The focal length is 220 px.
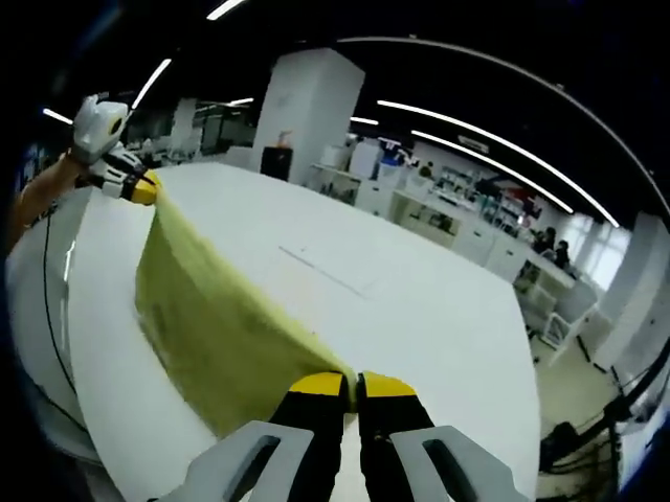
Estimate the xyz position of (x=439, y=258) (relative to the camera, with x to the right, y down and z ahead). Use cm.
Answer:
(34.8, -4.1, 79.1)

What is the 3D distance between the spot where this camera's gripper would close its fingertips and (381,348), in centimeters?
24.2

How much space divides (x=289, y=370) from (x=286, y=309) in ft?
0.862

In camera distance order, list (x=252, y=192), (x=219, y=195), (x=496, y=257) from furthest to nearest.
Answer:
(x=496, y=257) > (x=252, y=192) > (x=219, y=195)

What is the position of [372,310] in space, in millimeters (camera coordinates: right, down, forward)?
(50, 81, 437)

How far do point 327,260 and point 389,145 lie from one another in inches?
197.65

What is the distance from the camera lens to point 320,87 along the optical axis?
2200 mm

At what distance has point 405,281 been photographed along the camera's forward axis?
1.867ft

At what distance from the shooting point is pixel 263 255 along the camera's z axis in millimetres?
502

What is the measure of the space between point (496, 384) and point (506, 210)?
561.3cm

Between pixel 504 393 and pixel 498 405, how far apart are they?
1.48 inches

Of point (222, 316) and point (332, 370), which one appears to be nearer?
point (332, 370)

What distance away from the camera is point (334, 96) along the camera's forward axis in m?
2.487

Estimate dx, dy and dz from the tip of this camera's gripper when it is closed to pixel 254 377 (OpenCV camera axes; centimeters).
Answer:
(-7.7, 2.2, 0.9)

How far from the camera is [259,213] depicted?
0.716 metres

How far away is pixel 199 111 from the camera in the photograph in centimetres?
337.1

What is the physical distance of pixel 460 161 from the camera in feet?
16.986

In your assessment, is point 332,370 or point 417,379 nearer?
point 332,370

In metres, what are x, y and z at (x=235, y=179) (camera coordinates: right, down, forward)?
(-0.652, -0.527, 1.100)

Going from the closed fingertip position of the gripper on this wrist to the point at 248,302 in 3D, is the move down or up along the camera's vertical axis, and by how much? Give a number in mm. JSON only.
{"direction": "up", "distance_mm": 33}

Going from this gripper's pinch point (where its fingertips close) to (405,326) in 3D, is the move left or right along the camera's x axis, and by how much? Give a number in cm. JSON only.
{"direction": "right", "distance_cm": 10.4}

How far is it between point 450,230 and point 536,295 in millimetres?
3130

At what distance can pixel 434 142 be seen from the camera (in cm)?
529.5

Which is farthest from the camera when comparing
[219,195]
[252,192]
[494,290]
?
[252,192]

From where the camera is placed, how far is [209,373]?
16.4 centimetres

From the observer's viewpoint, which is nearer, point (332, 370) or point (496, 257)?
point (332, 370)

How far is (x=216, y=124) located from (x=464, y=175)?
6.637 meters
